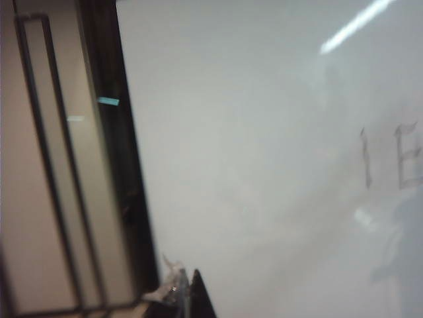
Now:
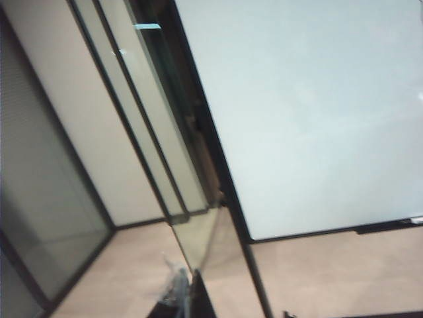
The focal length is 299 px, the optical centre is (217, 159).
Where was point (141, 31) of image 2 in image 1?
[99, 105]
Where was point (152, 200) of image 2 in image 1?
[68, 287]
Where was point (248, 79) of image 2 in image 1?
[194, 175]
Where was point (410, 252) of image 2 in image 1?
out of view
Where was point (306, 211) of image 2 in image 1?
out of view
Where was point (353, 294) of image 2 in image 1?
out of view
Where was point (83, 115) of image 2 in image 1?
[10, 178]
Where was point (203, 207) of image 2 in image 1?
[128, 302]
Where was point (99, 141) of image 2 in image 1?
[21, 209]
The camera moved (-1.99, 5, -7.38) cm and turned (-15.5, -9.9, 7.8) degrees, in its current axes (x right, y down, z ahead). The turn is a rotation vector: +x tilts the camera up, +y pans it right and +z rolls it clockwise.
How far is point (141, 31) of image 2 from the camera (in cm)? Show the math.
In image 1: (99, 105)
Lens distortion: small
With the camera's turn undone = (99, 105) rotated by (15.5, 9.9, -7.8) degrees = (137, 35)
Parallax in x = 137 - 141 = -4 px, too small to triangulate
Depth ≈ 204.5 cm
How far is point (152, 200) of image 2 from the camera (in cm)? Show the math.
In image 1: (68, 287)
Lens distortion: small
With the camera's turn undone = (68, 287) rotated by (15.5, 9.9, -7.8) degrees = (147, 208)
Parallax in y = 208 - 200 = 8 px, too small to triangulate
Depth ≈ 266.6 cm
